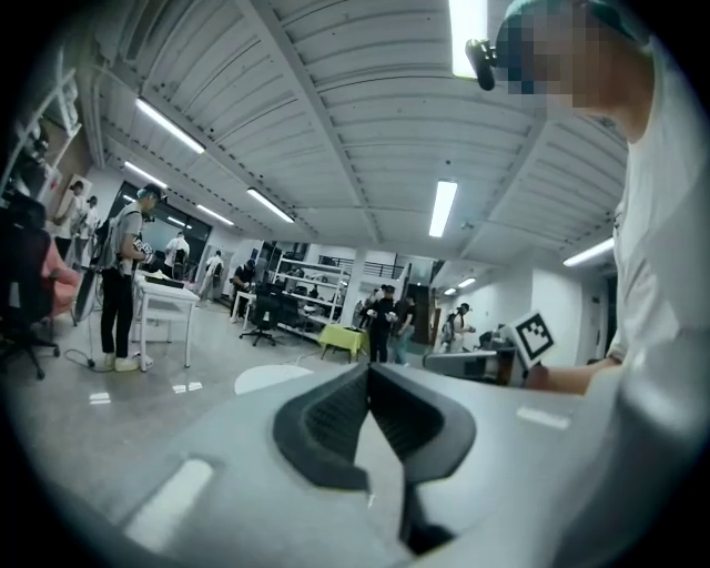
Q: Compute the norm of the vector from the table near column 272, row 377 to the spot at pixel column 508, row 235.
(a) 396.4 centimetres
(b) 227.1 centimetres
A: (a) 396.4 centimetres
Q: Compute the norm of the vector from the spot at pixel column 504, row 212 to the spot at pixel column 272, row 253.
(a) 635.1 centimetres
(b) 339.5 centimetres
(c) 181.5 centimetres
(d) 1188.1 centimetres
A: (a) 635.1 centimetres
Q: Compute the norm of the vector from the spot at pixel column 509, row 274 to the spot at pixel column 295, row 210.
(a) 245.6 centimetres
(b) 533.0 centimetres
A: (b) 533.0 centimetres
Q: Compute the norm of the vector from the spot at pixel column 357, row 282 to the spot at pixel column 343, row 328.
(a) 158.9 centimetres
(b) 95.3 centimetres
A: (a) 158.9 centimetres
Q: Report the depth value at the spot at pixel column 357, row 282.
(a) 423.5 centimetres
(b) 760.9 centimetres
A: (a) 423.5 centimetres
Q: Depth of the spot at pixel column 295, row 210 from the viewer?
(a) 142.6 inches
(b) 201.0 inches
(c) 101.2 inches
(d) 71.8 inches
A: (a) 142.6 inches
